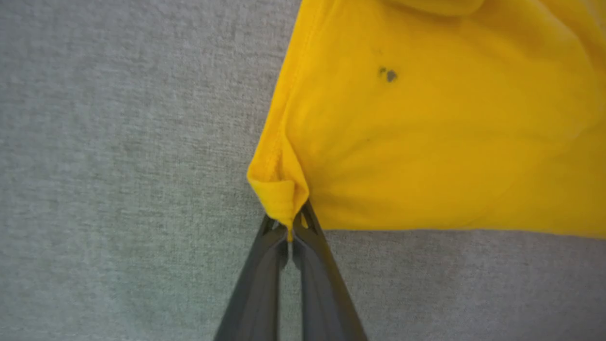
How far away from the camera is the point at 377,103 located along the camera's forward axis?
9.4 cm

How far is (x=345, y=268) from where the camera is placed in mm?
106

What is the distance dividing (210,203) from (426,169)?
0.09 m

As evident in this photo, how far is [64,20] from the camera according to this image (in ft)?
0.26

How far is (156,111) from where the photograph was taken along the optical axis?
0.280 ft

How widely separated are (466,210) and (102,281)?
15.5cm

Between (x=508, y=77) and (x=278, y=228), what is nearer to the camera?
(x=278, y=228)

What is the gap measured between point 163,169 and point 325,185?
2.41 inches

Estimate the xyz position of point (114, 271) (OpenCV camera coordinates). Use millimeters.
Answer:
(-74, 40, 91)

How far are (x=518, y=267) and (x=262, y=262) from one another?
132 millimetres

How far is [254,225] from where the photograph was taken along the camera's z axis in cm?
9.7

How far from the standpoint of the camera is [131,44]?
0.08m

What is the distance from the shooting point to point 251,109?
9.1cm

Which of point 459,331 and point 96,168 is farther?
point 459,331

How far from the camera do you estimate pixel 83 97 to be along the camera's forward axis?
82 millimetres

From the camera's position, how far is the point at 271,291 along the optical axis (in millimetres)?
61

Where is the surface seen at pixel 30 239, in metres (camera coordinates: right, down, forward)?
(-0.104, 0.026, 0.084)

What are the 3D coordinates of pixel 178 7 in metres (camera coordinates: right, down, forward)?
(-0.047, -0.061, 0.085)

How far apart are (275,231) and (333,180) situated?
3.1 centimetres

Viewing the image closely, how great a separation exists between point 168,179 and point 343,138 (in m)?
0.07

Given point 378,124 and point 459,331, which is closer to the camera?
point 378,124
